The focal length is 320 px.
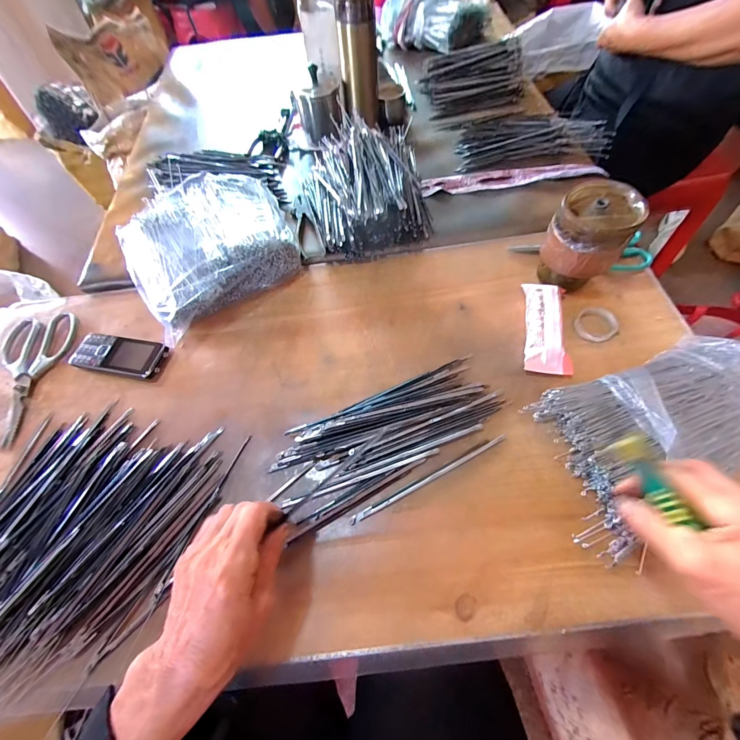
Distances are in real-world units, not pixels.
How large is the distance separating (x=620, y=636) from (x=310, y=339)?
0.608 metres

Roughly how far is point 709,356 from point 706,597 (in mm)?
254

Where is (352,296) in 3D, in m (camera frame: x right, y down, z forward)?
(-0.026, -0.107, 0.462)

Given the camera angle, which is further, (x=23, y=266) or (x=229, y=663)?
(x=23, y=266)

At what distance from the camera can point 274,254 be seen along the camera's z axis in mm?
435

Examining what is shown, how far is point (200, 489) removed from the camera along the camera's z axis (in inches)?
13.58

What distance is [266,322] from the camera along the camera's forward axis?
0.450m

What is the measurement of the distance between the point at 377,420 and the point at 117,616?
30.4 cm

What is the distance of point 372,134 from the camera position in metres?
0.495

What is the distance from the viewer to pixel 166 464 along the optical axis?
1.153ft

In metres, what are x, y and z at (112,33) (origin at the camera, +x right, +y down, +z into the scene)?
(-0.888, -1.158, 1.086)

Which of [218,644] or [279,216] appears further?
[279,216]

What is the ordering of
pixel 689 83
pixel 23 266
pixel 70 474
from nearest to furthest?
1. pixel 70 474
2. pixel 689 83
3. pixel 23 266

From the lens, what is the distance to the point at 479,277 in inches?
17.73

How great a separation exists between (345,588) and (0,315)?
62.7 cm

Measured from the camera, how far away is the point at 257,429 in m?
0.377

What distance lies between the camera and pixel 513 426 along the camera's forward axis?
1.142 feet

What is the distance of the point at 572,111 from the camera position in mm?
754

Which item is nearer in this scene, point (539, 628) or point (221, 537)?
point (221, 537)

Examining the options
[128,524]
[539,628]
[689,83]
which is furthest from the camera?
[689,83]

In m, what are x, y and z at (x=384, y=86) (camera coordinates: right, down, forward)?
(0.030, -0.581, 0.648)

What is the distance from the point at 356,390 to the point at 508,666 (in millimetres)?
805

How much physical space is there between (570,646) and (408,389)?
1.939ft
